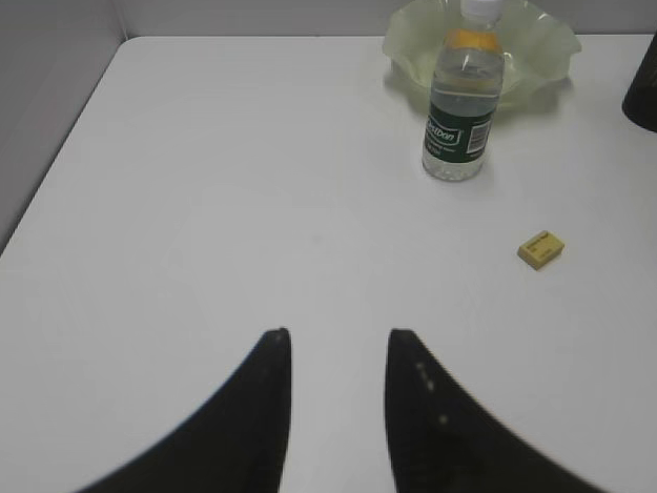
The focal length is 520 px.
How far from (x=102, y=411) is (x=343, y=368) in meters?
0.167

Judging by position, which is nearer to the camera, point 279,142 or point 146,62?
point 279,142

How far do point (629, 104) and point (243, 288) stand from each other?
1.497ft

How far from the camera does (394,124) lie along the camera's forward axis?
559 mm

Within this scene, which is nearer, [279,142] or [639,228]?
[639,228]

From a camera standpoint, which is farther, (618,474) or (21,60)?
(21,60)

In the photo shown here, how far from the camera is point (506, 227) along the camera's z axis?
46.1 cm

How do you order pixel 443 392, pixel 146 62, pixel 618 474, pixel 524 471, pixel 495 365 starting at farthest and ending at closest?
pixel 146 62 > pixel 495 365 > pixel 618 474 > pixel 443 392 > pixel 524 471

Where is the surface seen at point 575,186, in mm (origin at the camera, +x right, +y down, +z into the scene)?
(234, -57, 493)

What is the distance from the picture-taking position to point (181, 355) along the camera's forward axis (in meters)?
0.384

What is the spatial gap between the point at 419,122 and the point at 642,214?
23.0 cm

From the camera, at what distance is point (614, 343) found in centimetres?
38.6

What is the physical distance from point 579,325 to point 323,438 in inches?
8.28

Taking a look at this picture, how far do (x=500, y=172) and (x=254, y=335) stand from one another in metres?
0.288

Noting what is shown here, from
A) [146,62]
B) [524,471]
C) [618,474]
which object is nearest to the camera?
[524,471]

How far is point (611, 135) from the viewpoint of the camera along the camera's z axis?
541mm

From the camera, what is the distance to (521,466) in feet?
0.227

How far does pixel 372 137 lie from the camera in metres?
0.546

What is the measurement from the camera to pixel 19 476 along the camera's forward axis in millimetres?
331

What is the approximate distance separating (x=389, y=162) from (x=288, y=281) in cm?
17.5

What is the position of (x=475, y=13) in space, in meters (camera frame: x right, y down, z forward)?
(0.112, -0.177, 0.391)

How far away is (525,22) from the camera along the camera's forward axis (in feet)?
2.010

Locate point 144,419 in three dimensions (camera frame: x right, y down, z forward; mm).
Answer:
(-124, 116, 354)
